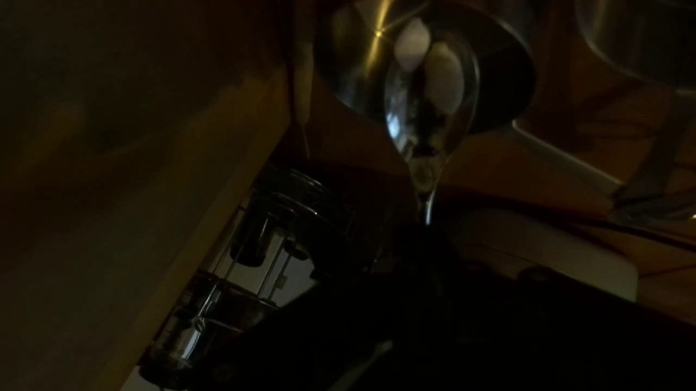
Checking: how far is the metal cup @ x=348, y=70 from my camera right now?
about 17.7 centimetres

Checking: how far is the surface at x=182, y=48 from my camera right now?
about 15.9 centimetres

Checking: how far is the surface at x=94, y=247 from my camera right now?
about 16.7 centimetres

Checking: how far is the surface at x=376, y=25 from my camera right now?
about 18.2 centimetres

